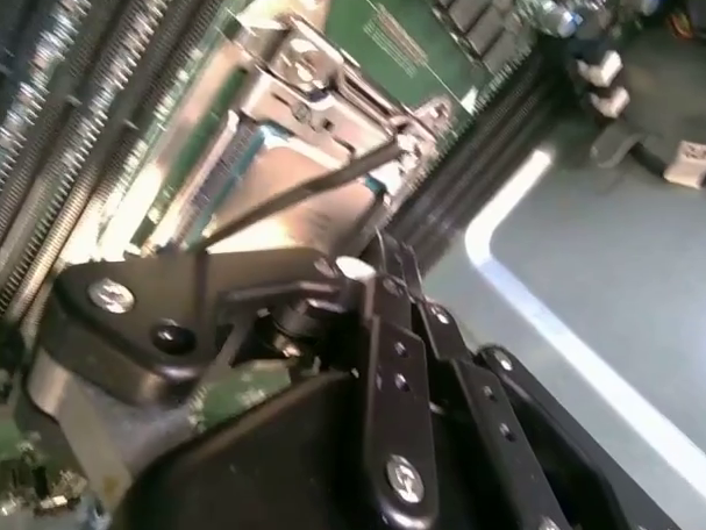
[INFO] direct distance the cpu at (316, 231)–the thin lever at (293, 197) (inches): 0.7
[INFO] relative depth the thin lever at (293, 197) wrt the surface at (79, 127) (inches): 1.5
[INFO] greater camera distance (the surface at (637, 314), the surface at (537, 391)): surface at (637, 314)
[INFO] the surface at (144, 92)/the cpu at (316, 231) farther from lens: cpu at (316, 231)
